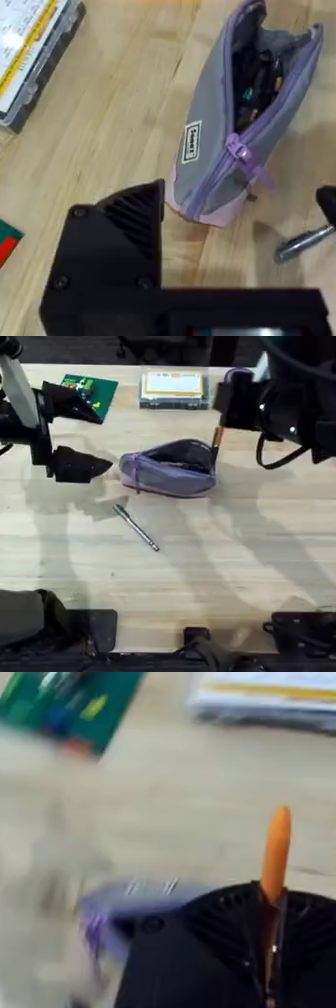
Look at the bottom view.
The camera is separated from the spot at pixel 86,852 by 49.4 cm.
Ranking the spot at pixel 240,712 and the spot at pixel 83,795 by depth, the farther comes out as the spot at pixel 83,795.
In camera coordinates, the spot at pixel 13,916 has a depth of 50.1 cm.
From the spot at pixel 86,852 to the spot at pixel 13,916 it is 9.5 cm.
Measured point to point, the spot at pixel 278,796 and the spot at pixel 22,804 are 28.0 cm apart.
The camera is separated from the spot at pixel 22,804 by 54.5 cm.
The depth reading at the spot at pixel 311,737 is 44.1 cm.
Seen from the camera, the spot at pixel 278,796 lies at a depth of 43.4 cm.
